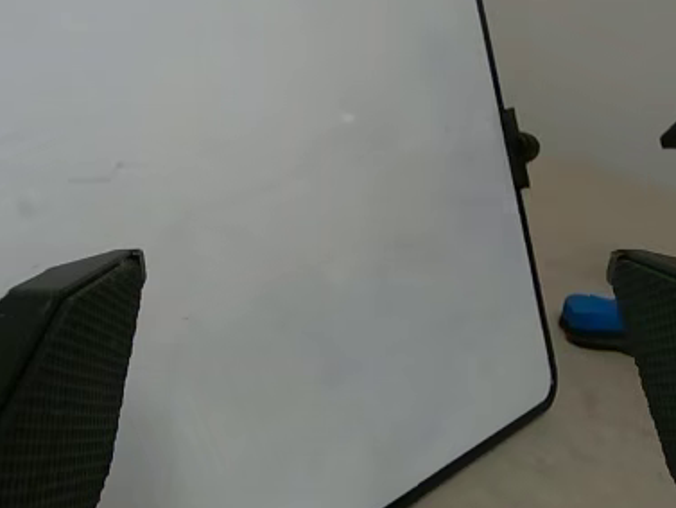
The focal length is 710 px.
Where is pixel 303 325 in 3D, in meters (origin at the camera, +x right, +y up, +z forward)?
(-0.010, -0.021, 0.214)

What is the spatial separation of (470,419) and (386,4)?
157mm

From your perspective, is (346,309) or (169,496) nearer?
(169,496)

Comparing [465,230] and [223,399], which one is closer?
[223,399]

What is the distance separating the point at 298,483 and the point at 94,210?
0.310ft

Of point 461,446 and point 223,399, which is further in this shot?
point 461,446

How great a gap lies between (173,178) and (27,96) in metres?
0.043

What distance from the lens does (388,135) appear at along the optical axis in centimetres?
25.6

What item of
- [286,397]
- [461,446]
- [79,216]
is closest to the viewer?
[79,216]

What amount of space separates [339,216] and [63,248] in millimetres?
96

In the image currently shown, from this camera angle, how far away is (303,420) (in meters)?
0.208

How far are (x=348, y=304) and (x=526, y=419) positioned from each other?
101 mm

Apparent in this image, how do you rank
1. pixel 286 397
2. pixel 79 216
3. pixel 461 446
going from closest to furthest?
pixel 79 216 → pixel 286 397 → pixel 461 446

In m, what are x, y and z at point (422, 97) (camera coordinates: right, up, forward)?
(0.032, 0.060, 0.273)

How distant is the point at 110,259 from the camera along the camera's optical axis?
9.3 centimetres

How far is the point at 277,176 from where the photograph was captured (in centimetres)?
21.6

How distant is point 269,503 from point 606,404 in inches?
6.94

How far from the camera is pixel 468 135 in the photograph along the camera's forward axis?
0.959 feet

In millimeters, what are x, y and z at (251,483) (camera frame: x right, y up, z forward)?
(-23, -61, 191)

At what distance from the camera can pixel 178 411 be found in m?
0.178

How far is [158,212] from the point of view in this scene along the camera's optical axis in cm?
18.3

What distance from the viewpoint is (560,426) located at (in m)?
0.289

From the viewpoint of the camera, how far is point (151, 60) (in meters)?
0.188
